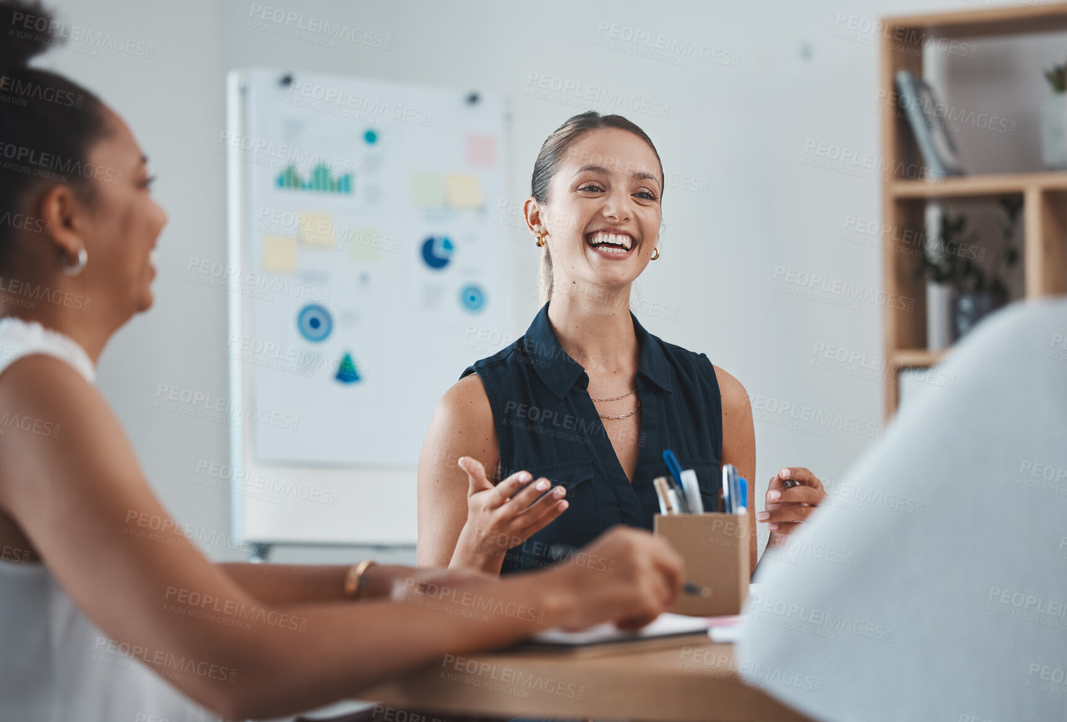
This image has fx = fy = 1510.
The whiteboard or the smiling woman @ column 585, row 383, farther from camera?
The whiteboard is further away.
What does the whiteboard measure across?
Looks like 2 ft.
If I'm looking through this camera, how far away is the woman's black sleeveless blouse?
The woman's black sleeveless blouse sits about 7 ft away.
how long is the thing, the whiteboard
Approximately 3 ft.
